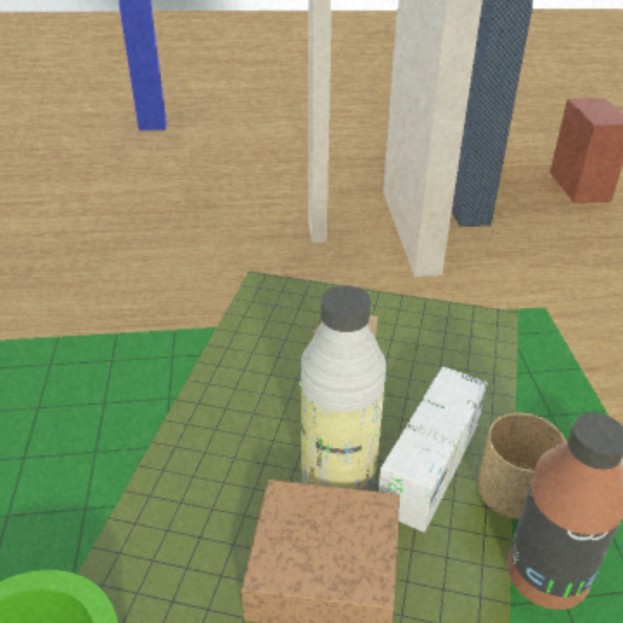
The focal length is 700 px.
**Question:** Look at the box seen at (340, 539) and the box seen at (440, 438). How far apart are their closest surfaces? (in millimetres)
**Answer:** 4 millimetres

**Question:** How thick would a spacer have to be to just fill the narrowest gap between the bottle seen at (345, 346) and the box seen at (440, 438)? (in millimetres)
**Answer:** 10 millimetres

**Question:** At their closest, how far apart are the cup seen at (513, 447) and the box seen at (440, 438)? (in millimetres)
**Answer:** 17 millimetres

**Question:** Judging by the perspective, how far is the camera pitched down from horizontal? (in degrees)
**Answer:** 38°

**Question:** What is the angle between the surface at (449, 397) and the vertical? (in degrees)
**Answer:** 90°

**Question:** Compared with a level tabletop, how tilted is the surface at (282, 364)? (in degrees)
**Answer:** 0°

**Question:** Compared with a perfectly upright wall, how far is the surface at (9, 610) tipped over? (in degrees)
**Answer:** 0°

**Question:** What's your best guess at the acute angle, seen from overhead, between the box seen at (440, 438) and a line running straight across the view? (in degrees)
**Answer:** 61°

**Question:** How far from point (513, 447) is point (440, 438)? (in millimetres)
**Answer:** 73 millimetres

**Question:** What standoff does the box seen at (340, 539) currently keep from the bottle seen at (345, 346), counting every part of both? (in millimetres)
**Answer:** 8 millimetres

